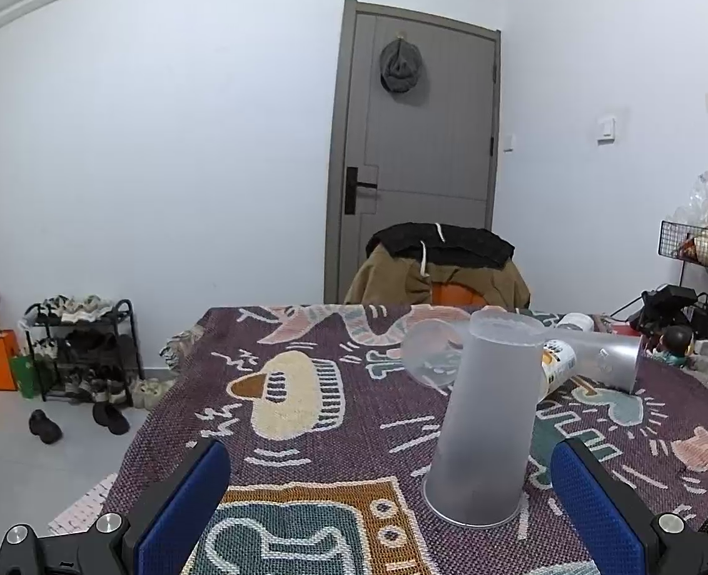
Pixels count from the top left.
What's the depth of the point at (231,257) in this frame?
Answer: Looks like 1827 mm.
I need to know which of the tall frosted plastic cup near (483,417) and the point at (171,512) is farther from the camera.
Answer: The tall frosted plastic cup near (483,417) is further away.
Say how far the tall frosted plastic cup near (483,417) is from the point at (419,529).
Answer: ~97 mm
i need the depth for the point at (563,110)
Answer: Somewhere near 1339 mm.
